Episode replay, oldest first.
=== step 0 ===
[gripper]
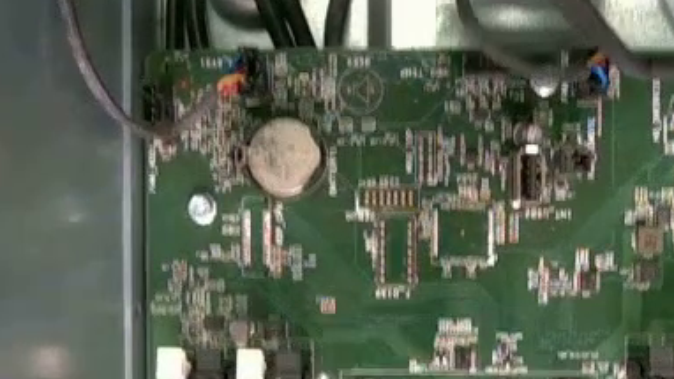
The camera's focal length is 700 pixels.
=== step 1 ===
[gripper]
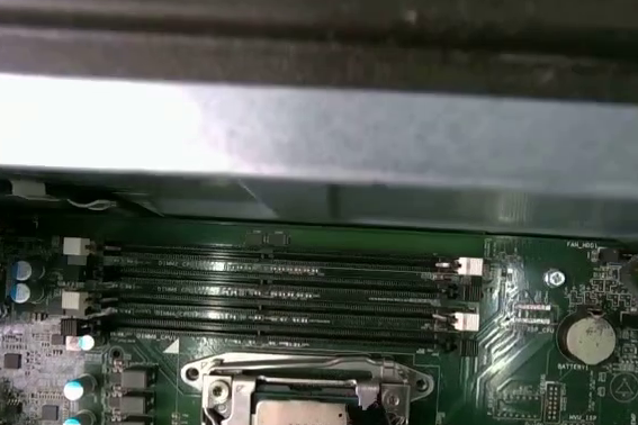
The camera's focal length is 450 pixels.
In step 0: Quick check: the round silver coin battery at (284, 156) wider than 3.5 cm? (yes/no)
No.

